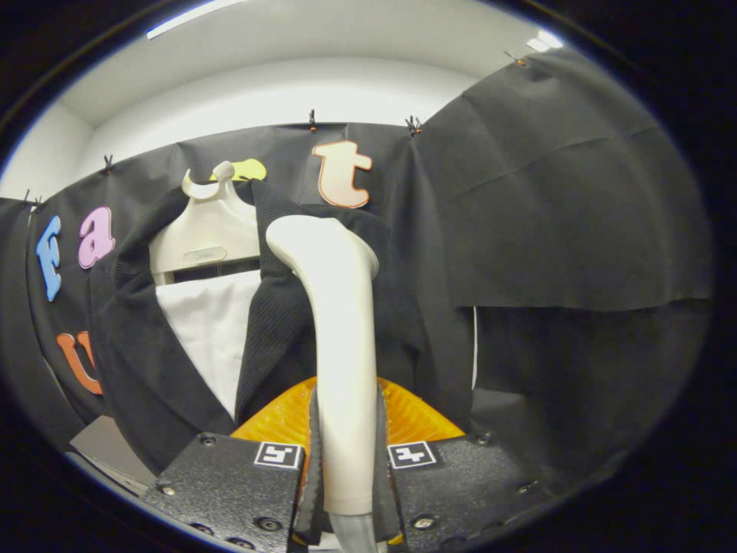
In terms of distance to the camera, between the surface at 440,353 and the plain white panel at 213,330 the larger belongs to the surface at 440,353.
Looking through the camera, the hanging black jacket at 282,338 is about 179 mm away.
The camera is separated from the surface at 484,334 by 715 mm.
Between the surface at 441,142 and the surface at 339,428, the one that comes first in depth is the surface at 339,428.
Depth-wise, the surface at 475,322 exceeds the surface at 249,247 by 530 mm.
The z-distance from the camera to the surface at 453,376 is 729 mm.
